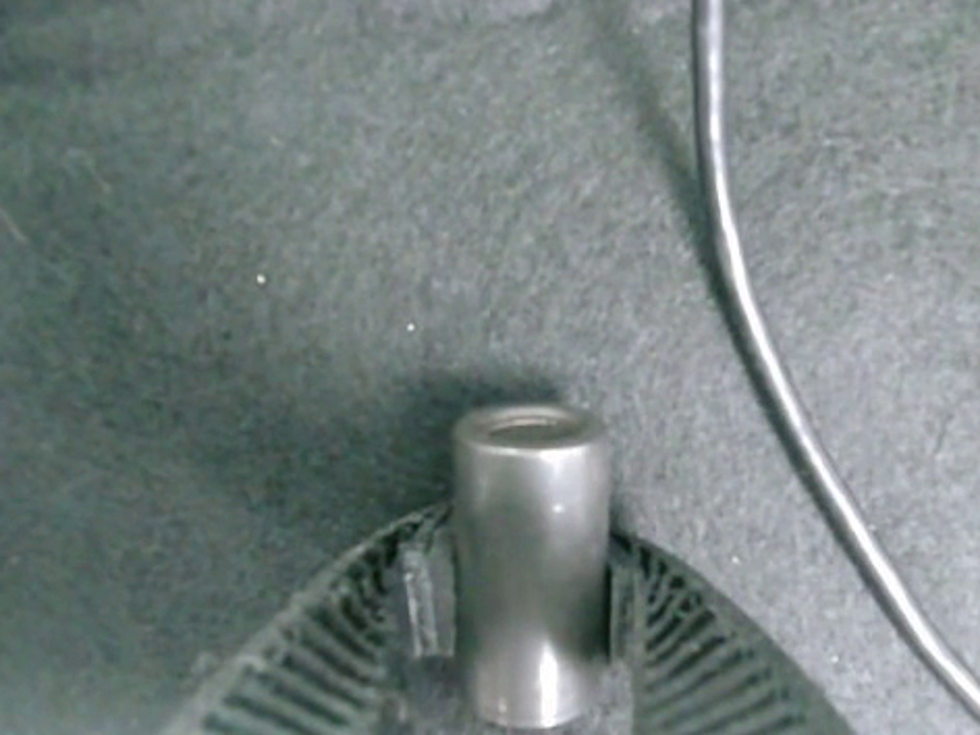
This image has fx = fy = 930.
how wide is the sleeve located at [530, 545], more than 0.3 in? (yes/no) yes
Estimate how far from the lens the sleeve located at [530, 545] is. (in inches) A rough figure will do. 4 in
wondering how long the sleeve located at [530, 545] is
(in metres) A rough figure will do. 0.04 m
